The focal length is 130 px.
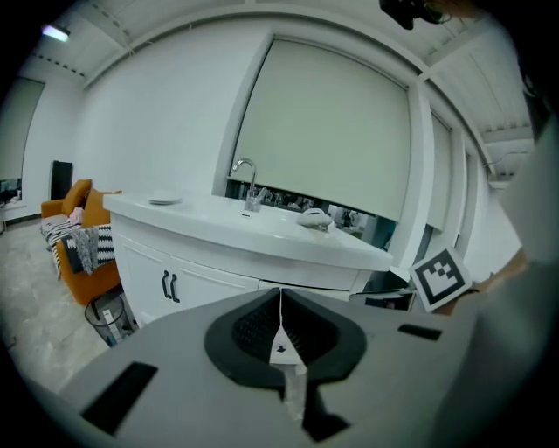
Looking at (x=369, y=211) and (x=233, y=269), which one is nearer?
(x=233, y=269)

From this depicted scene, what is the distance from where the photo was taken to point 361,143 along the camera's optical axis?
0.885 meters

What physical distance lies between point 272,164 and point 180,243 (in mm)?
794

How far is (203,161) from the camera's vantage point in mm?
722

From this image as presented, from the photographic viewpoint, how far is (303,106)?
32.41 inches

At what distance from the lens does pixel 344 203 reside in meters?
0.974

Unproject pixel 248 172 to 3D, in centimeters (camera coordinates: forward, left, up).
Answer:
(91.7, 22.6, 37.5)

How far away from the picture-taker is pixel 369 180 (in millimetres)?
945

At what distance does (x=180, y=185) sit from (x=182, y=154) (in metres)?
0.215

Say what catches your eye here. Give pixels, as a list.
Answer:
- window blind (332, 131)

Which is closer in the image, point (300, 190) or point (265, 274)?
point (265, 274)

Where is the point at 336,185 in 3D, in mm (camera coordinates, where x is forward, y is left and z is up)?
(948, -440, 293)

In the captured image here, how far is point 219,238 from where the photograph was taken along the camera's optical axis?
294 mm

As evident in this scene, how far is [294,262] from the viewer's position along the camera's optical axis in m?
0.349

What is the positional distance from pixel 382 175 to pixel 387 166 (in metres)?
0.110

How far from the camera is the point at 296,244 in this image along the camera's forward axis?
0.300 metres

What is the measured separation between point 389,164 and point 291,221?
1083 mm

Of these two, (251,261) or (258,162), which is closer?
(251,261)
